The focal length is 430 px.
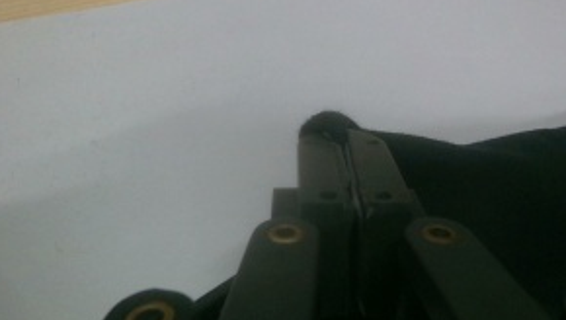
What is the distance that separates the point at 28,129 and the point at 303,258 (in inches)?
5.98

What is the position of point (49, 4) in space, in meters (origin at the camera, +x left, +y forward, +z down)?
(0.122, 0.222, -0.082)

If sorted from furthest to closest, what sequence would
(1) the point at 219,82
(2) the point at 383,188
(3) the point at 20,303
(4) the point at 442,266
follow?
(1) the point at 219,82 → (3) the point at 20,303 → (2) the point at 383,188 → (4) the point at 442,266

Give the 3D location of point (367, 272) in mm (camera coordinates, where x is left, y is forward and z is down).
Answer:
(-16, 80, 21)

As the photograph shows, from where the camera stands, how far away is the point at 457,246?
0.067 meters

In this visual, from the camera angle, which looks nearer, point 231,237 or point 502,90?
point 231,237

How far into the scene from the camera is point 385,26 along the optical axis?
0.220m

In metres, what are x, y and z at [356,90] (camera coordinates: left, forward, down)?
(-0.035, 0.201, -0.033)

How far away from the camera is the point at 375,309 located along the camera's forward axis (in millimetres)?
82

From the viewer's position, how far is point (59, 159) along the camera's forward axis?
0.555ft

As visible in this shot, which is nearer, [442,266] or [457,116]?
[442,266]

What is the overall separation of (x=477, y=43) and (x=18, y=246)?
0.761 feet

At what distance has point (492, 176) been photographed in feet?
0.576

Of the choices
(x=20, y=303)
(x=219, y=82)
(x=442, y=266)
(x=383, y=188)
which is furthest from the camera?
(x=219, y=82)

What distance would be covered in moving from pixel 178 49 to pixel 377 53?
0.098 m

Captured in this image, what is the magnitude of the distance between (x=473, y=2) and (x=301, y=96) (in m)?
0.125

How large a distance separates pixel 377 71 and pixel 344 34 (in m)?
0.026

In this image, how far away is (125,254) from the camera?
0.159 meters

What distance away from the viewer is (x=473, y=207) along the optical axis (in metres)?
0.173

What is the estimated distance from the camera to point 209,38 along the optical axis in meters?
0.202

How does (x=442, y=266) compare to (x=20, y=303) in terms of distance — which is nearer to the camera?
(x=442, y=266)

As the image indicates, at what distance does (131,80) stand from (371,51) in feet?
0.381

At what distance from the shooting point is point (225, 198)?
0.565 ft
